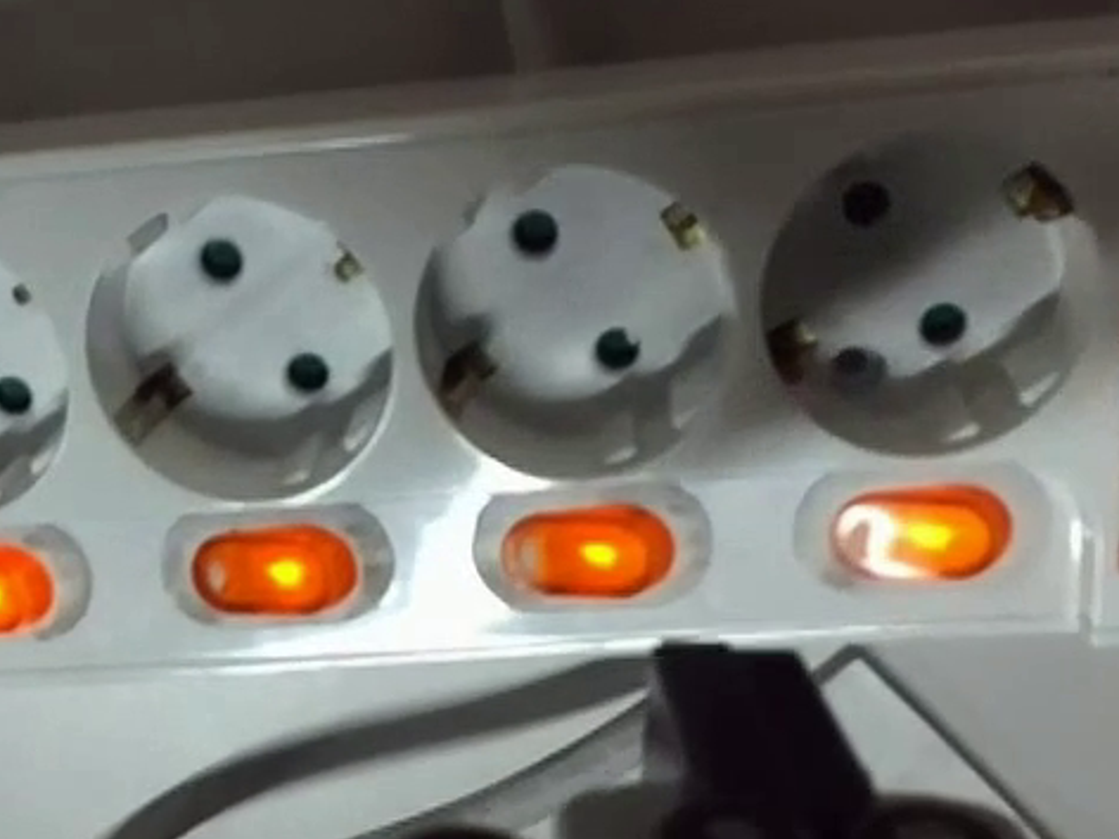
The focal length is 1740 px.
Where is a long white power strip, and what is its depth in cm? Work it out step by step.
Location: (1041, 328)
Opposite edges: (352, 103), (374, 660)
Size in the image = √((374 − 352)² + (660 − 103)²) = 557 px
Real size ≈ 7.4 cm
Depth = focal length × real size ÷ size in the image = 1740 × 7.4 ÷ 557 = 23.1 cm
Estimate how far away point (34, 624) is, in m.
0.237
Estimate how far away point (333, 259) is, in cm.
22.8
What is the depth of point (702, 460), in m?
0.221
